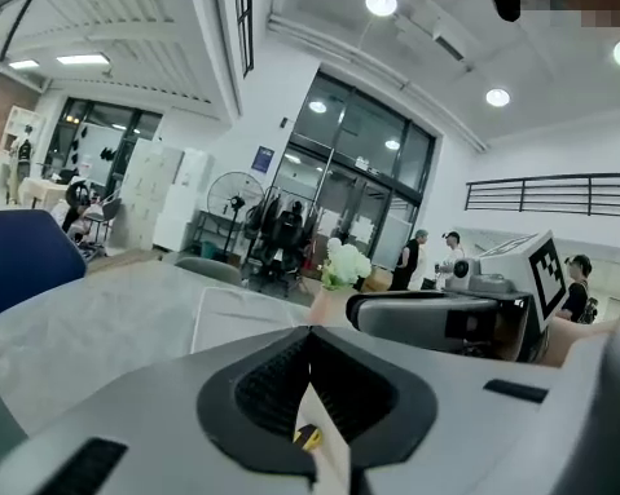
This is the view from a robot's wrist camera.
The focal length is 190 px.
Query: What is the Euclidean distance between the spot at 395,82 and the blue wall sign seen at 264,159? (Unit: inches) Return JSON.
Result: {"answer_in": 133.2}
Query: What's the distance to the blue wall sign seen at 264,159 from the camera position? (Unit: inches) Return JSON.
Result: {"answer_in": 129.9}
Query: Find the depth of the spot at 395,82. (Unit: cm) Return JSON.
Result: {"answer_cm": 323.1}
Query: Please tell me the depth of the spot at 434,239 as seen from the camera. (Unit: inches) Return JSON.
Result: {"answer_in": 172.7}
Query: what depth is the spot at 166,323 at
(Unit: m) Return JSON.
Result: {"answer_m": 0.379}
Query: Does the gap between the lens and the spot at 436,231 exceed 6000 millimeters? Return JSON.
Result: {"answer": false}
